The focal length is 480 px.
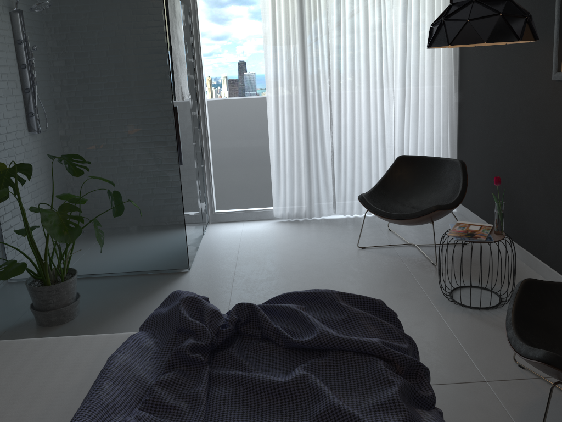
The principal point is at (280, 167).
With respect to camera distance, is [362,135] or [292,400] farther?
[362,135]

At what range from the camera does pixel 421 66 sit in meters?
4.62

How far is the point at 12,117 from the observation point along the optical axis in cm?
351

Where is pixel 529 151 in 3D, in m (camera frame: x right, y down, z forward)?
(1.76, -0.11, 3.43)

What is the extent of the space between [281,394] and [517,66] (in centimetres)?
304

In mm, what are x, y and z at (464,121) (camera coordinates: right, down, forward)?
(1726, -433, 4572)

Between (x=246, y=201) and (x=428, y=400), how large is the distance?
3.59 meters

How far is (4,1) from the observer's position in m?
3.35

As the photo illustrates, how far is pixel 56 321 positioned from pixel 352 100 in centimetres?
308

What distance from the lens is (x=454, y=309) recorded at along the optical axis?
9.74 feet

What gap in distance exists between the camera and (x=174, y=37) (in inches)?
144

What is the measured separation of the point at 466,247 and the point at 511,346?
80.5 inches

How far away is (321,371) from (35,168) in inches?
114

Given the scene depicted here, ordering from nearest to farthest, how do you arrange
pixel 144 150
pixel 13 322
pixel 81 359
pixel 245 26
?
pixel 81 359 < pixel 13 322 < pixel 144 150 < pixel 245 26

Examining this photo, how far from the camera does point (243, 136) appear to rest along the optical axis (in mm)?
4831

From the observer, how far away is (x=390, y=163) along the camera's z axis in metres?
4.79

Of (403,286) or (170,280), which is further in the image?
(170,280)

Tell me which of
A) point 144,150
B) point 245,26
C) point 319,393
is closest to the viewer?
point 319,393

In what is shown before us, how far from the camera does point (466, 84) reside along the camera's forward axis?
176 inches

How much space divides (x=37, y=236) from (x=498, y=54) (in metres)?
3.83

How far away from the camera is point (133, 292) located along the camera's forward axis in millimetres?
3446

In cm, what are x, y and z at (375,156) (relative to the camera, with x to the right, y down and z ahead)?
(93, -11, 478)

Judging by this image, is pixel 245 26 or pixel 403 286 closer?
pixel 403 286
